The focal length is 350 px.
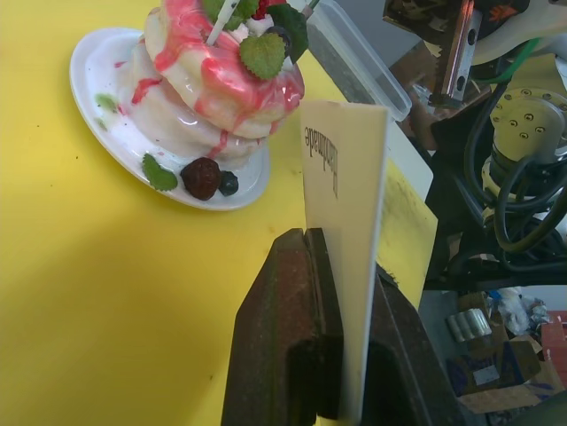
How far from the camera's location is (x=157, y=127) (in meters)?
0.17

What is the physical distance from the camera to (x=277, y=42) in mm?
156

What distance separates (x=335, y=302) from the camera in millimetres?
64

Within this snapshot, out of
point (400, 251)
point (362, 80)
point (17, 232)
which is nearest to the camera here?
point (17, 232)

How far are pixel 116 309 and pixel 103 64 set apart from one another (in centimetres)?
11.9

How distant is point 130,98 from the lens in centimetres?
16.6

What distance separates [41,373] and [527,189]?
32.2 centimetres

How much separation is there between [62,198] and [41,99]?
0.05m

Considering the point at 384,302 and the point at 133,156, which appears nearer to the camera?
the point at 384,302

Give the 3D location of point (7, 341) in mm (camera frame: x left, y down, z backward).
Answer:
(85, 39, -104)

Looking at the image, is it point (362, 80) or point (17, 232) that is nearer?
point (17, 232)

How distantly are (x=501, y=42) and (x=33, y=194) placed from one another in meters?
0.22

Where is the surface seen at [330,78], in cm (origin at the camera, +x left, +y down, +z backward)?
(-6.1, -18.3, -47.0)

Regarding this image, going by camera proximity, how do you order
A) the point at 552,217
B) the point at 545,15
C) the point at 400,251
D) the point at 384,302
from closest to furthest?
the point at 384,302 → the point at 545,15 → the point at 552,217 → the point at 400,251

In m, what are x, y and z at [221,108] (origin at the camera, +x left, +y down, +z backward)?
(0.028, -0.047, -0.155)

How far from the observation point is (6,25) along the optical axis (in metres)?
0.16

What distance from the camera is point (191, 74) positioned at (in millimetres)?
150

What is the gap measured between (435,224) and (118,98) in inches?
15.56

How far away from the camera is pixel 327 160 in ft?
0.24

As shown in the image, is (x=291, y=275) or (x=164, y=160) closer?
(x=291, y=275)

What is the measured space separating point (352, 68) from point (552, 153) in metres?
0.29

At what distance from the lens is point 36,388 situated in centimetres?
10.4

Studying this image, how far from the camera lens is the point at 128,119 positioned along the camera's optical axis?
164mm
